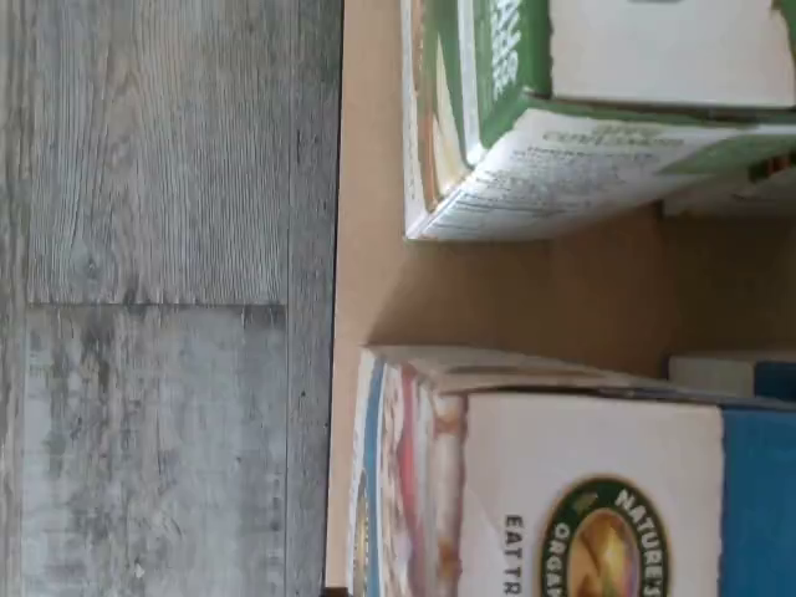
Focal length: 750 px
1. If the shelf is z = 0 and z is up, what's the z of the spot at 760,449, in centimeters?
It's 19.8 cm up.
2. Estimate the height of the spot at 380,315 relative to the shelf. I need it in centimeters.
It's 0.0 cm up.
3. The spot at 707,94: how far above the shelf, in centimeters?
Its height is 19.9 cm.
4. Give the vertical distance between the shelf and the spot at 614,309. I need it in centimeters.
It's 0.0 cm up.
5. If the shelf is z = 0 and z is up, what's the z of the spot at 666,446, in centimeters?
It's 19.9 cm up.
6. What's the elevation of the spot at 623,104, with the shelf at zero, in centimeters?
It's 19.8 cm up.
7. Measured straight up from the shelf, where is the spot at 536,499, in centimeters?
It's 20.0 cm up.
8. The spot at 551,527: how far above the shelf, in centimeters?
Its height is 20.0 cm.
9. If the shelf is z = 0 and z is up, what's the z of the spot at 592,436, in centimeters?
Its height is 19.9 cm.
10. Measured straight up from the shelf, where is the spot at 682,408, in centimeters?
It's 19.8 cm up.
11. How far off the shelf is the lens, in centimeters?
The camera is at 31.7 cm.
